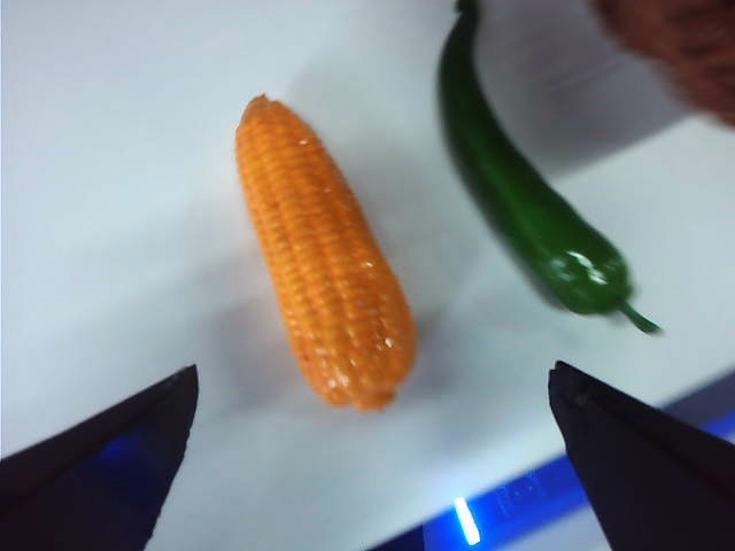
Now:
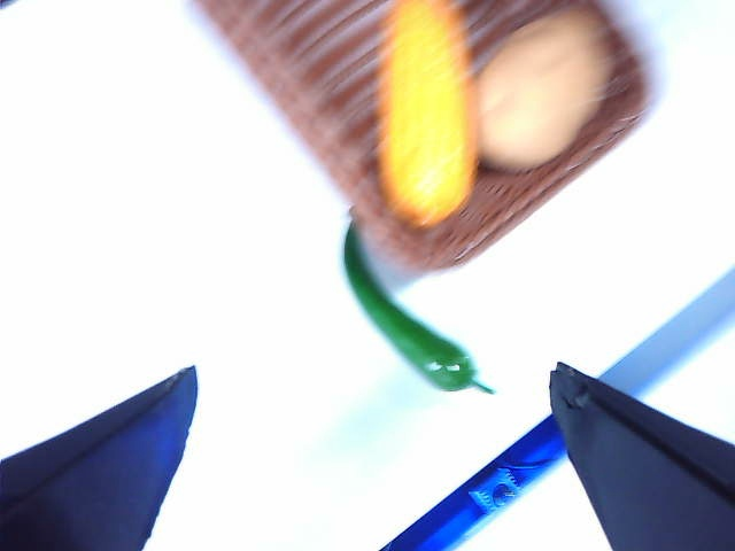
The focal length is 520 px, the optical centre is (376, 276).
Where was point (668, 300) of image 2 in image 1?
out of view
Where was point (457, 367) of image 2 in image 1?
[604, 278]
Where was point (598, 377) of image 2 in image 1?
out of view
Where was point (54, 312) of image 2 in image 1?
[18, 56]
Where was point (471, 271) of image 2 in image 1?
[656, 140]
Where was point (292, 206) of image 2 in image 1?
out of view
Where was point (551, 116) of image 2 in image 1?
out of view
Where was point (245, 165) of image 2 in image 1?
out of view
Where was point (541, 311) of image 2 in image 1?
out of view
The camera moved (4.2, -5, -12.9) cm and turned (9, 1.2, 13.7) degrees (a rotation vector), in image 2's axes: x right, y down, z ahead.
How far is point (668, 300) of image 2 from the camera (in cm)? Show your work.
In image 1: out of view, so can't triangulate
Estimated depth ≈ 38.9 cm
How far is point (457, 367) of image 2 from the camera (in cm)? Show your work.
In image 1: (604, 278)
Lens distortion: small
With the camera's turn undone = (604, 278) rotated by (-9, -1.2, -13.7) degrees = (596, 306)
Parallax in x = 596 − 457 = 139 px
Pixels from centre = 596 − 376 = 220 px
Depth = (focal length × move right − pixels from centre × move ahead) ÷ parallax = (520 × 4.2 − 220 × (-12.9)) ÷ 139 = (2184 − (-2838)) ÷ 139 = 5022 ÷ 139 = 36.1 cm
